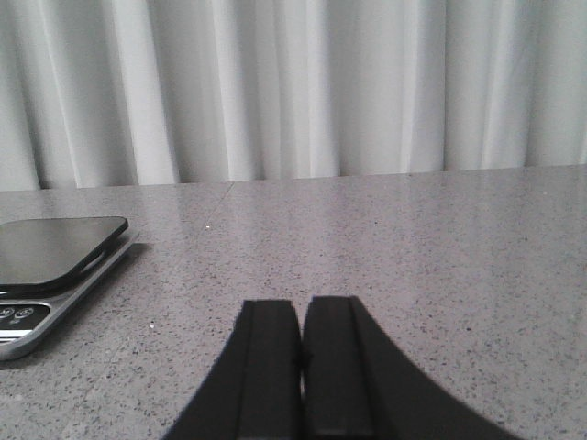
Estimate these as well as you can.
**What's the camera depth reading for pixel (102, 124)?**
73.1 cm.

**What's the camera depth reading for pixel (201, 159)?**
74.6 cm.

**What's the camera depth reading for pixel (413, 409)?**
6.8 cm.

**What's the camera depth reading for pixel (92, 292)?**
39.4 cm.

